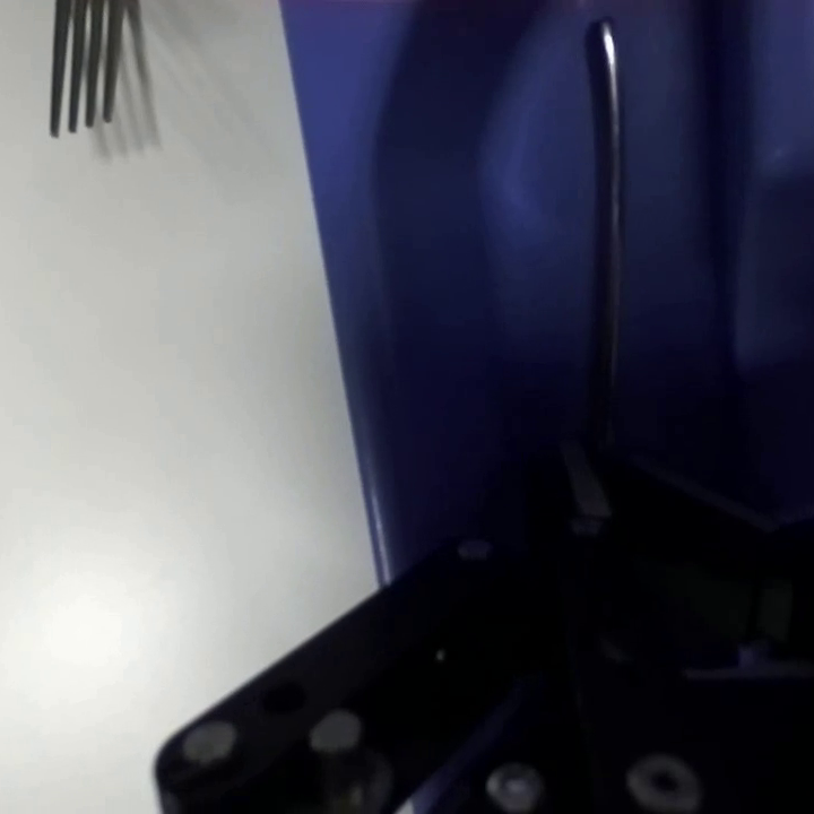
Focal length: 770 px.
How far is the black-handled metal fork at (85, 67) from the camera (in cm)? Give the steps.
True size ≈ 1.6 cm
Endpoints: (52, 66), (118, 69)
Size in pixels = √((118 - 52)² + (69 - 66)²) = 66 px
Depth = focal length × true size / size in pixels = 770 × 1.6 / 66 = 18.7 cm
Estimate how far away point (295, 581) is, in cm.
21.2
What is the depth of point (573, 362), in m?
0.168
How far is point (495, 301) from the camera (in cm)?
16.6
